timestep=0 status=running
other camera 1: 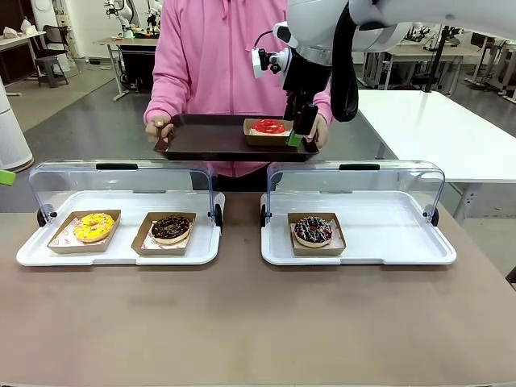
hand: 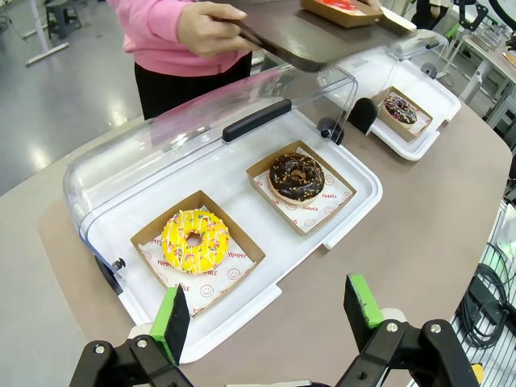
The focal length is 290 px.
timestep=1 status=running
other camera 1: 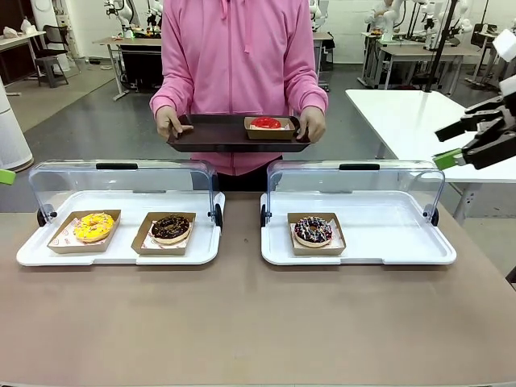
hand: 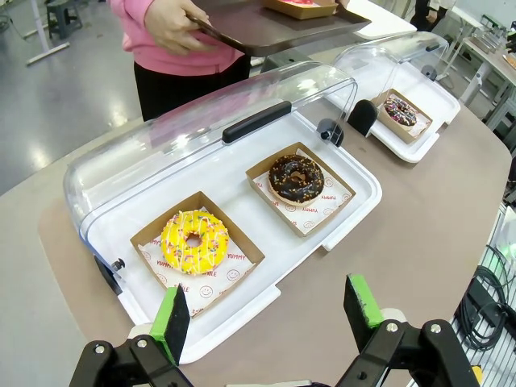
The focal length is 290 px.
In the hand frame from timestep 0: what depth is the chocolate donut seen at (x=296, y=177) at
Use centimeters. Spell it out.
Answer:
Forty-eight centimetres
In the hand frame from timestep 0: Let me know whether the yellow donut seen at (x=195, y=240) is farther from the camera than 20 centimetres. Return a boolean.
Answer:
True
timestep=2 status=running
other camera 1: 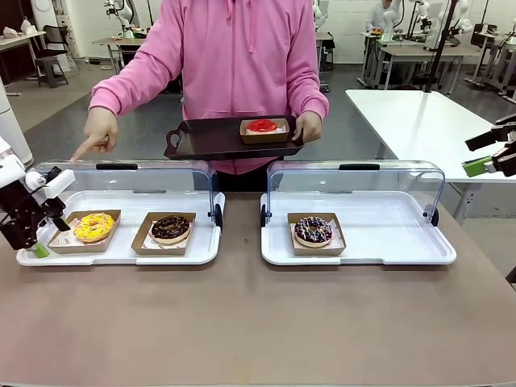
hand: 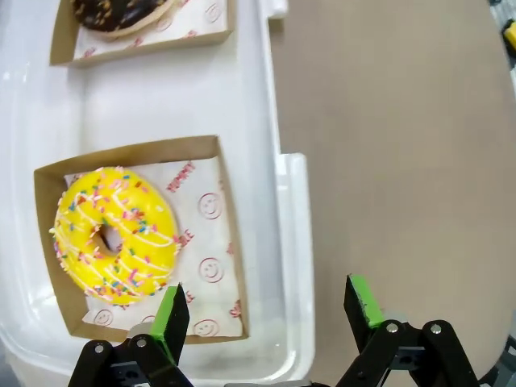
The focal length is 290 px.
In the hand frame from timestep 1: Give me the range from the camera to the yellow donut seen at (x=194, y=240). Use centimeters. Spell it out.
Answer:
Forty-one centimetres
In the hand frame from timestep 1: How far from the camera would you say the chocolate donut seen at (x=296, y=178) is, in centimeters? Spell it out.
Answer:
Forty-eight centimetres
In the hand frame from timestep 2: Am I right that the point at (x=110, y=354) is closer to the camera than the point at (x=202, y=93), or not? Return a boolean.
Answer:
True
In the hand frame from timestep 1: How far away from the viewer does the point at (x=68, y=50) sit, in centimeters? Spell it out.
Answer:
Two hundred twenty centimetres
